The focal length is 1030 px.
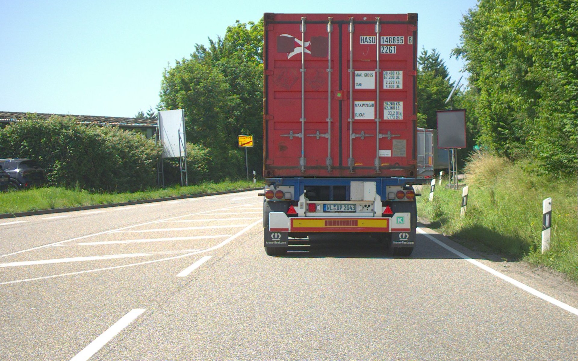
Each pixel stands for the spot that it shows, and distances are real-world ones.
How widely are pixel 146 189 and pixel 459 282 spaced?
3433cm

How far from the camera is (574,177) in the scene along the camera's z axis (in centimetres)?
2709

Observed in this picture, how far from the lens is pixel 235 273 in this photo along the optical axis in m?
14.3

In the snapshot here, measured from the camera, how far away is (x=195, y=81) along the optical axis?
61575 mm

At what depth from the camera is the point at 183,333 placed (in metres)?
9.25

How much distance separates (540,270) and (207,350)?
26.8ft

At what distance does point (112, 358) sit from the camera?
8.10 meters

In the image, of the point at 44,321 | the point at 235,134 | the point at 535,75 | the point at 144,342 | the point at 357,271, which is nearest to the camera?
the point at 144,342

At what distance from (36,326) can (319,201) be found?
23.8 ft

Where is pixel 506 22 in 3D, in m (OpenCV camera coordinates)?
(7.21, -5.04, 33.82)

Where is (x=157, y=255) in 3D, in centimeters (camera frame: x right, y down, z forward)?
(-214, 129, 1704)

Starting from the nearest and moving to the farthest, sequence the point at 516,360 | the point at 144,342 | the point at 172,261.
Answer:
the point at 516,360 < the point at 144,342 < the point at 172,261

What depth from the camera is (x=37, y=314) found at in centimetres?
1040

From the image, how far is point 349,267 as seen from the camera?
15.3 m

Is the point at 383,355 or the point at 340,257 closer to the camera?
the point at 383,355

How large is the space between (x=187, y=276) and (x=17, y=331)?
15.1 feet

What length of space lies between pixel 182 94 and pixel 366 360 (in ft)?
179

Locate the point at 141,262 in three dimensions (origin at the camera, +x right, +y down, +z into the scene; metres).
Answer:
(-2.24, 1.31, 15.89)

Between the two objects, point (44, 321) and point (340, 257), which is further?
point (340, 257)

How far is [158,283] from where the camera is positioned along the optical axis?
1297 centimetres

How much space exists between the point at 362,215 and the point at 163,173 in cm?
3393

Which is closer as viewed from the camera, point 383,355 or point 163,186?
point 383,355

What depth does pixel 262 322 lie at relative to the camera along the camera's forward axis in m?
9.97
